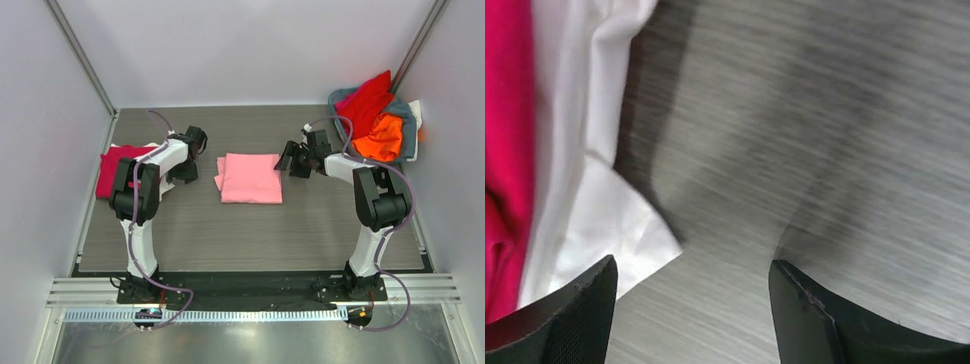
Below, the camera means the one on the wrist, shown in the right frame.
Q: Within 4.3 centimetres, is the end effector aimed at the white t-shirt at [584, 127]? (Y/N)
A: N
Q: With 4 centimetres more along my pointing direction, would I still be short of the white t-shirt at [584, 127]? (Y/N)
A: N
